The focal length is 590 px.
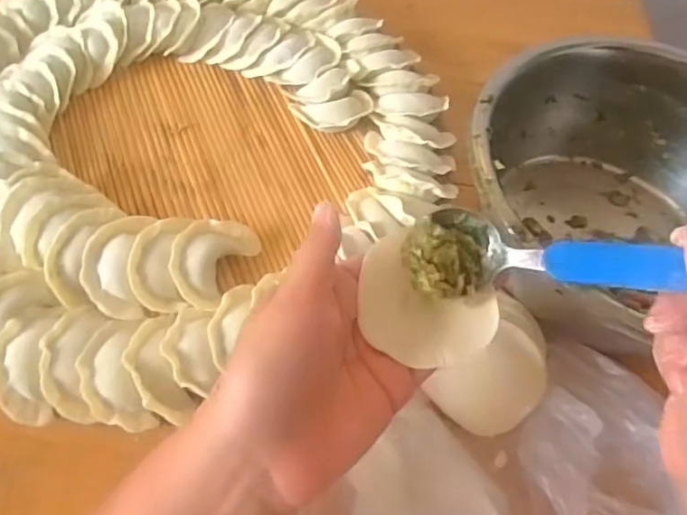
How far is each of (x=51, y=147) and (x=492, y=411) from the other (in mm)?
339

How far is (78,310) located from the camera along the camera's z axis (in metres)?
0.34

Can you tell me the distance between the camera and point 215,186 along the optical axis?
15.86 inches

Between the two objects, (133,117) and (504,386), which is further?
(133,117)

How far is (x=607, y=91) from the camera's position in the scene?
427mm

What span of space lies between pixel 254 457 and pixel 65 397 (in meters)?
0.15

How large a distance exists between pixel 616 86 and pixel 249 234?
279 mm

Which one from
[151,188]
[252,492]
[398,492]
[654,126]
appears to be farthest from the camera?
[654,126]

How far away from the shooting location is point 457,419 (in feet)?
1.16

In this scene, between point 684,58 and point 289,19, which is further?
point 289,19

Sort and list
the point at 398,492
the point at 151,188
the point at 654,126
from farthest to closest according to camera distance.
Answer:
the point at 654,126
the point at 151,188
the point at 398,492

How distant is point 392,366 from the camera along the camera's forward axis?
267 mm

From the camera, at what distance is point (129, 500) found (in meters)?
0.23

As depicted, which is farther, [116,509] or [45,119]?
[45,119]

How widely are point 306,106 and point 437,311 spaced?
0.22 meters

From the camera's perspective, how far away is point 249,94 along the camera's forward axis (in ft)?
1.47

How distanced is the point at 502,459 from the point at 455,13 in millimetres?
393

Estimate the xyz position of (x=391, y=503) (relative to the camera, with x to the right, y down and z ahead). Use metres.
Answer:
(0.023, 0.122, 0.317)

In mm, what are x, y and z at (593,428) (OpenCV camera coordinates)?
(130, 88, 336)

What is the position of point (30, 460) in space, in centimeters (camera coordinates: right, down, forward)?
(-16.9, 10.8, 31.7)

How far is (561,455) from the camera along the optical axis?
13.13 inches

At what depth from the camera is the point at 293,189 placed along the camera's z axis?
16.13 inches

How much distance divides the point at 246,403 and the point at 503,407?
0.18 metres
